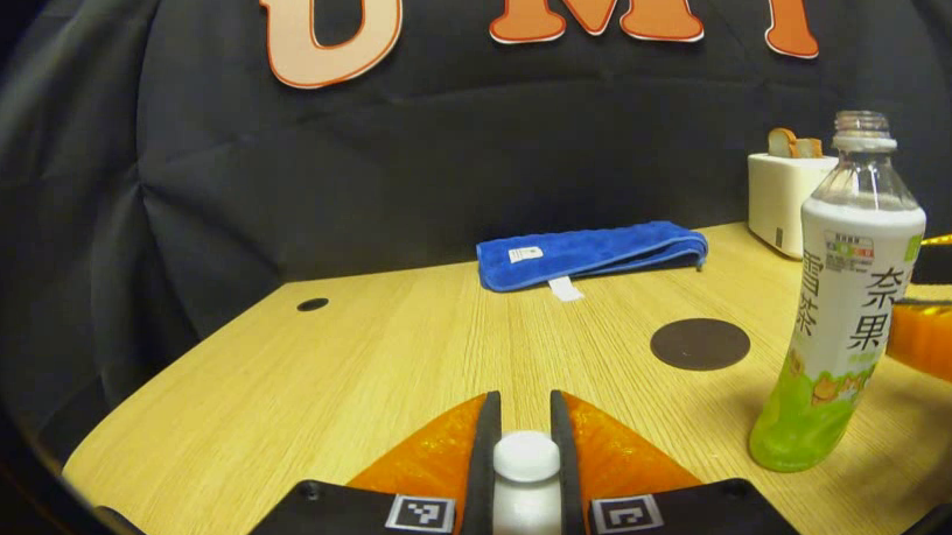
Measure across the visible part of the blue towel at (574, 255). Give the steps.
True size ≈ 36.0 cm
Edge pixels: (480, 268), (703, 238)
Size in the image = √((703 − 480)² + (268 − 238)²) = 225 px
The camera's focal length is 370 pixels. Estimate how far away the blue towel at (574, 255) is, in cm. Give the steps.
Depth = focal length × true size ÷ size in the image = 370 × 36.0 ÷ 225 = 59.2 cm
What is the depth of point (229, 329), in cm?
44.2
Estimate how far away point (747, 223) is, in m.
0.66
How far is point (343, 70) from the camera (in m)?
0.54
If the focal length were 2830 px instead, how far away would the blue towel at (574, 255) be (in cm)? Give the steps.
Depth = focal length × true size ÷ size in the image = 2830 × 36.0 ÷ 225 = 452.8 cm
